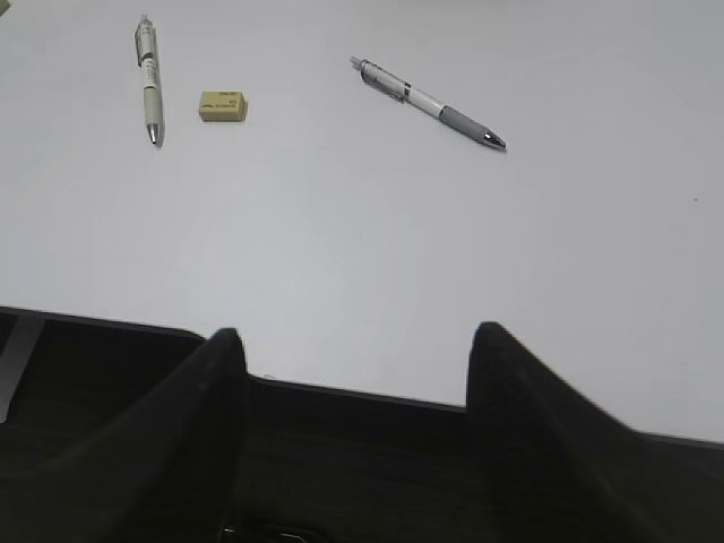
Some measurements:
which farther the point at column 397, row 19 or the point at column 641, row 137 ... the point at column 397, row 19
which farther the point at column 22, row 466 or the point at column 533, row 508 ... the point at column 22, row 466
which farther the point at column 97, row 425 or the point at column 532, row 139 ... the point at column 97, row 425
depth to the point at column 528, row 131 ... 0.409 meters
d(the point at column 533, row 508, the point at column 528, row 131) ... 0.361 meters
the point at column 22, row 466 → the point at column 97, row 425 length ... 0.148 meters
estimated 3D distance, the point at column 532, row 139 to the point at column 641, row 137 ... 0.076 meters
